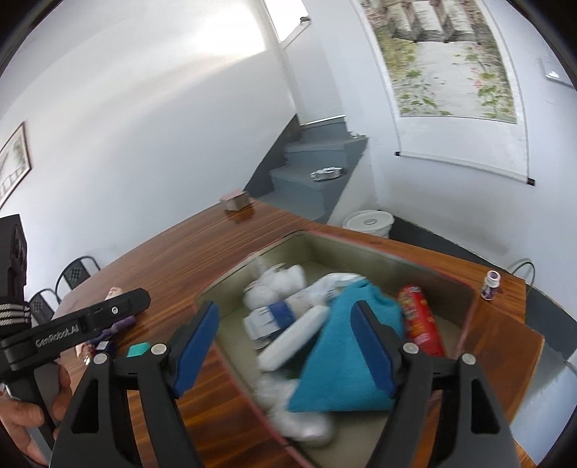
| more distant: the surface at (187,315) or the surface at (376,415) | surface at (187,315) |
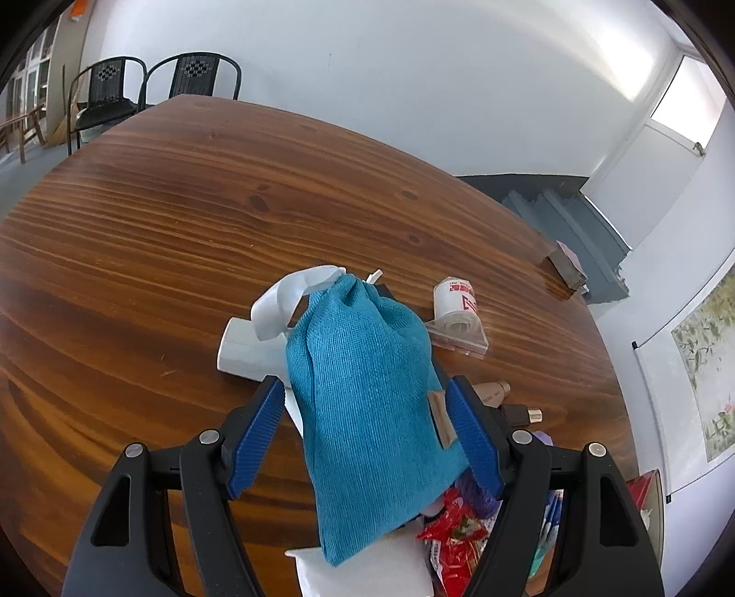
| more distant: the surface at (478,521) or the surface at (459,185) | surface at (459,185) |
